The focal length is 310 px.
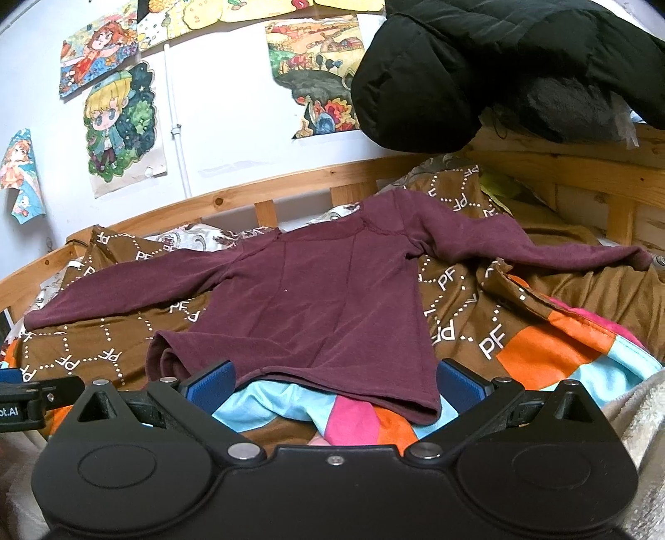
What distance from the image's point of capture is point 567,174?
0.41 m

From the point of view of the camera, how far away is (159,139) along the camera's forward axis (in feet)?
2.15

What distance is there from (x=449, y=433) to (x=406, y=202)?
0.54 meters

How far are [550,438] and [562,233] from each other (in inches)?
18.59

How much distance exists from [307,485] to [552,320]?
0.888 feet

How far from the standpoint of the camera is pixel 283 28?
0.60 m

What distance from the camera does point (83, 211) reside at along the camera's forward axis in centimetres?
66.2

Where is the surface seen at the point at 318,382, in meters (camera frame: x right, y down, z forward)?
(-0.014, 0.076, 0.237)

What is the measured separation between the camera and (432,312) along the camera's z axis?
0.36 m

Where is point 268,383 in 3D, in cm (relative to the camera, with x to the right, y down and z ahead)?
(-5.8, 8.2, 25.1)

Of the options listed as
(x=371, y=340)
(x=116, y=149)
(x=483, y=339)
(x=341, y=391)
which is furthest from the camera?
(x=116, y=149)

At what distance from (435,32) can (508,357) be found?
1.692 ft

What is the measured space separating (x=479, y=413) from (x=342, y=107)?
823 mm

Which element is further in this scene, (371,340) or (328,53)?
(328,53)

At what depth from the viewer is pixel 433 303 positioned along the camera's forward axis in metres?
0.38

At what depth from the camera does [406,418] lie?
219 millimetres

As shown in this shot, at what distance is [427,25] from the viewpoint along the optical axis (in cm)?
38.5

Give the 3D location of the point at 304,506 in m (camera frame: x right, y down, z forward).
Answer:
(-0.005, 0.036, 0.041)

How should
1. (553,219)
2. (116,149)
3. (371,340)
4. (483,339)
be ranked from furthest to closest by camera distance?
(116,149) → (553,219) → (371,340) → (483,339)

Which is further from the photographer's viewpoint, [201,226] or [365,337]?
[201,226]

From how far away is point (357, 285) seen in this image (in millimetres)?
465

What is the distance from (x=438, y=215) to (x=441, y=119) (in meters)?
0.17

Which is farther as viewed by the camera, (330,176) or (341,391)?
(330,176)
